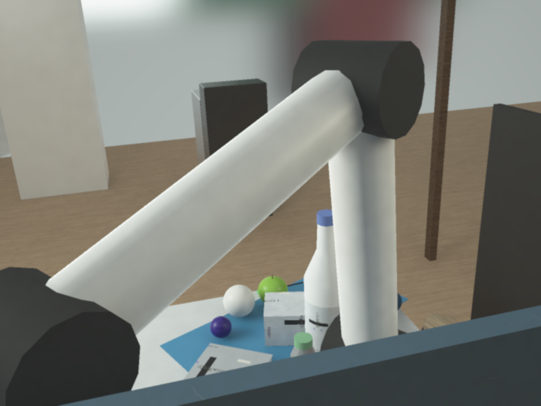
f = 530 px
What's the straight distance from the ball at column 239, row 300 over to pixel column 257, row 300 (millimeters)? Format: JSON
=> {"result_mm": 104}
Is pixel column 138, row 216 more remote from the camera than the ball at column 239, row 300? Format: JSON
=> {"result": false}
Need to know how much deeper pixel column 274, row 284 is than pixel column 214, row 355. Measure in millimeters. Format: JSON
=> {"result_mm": 159}
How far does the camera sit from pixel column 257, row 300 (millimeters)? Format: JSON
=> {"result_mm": 1174}
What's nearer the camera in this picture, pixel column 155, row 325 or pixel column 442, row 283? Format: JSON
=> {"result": "pixel column 155, row 325"}
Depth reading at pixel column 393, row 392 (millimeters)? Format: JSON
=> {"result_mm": 321}
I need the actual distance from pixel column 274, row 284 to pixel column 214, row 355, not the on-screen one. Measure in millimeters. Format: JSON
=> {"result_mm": 221}
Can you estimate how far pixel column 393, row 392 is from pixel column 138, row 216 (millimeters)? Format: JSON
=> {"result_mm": 233}
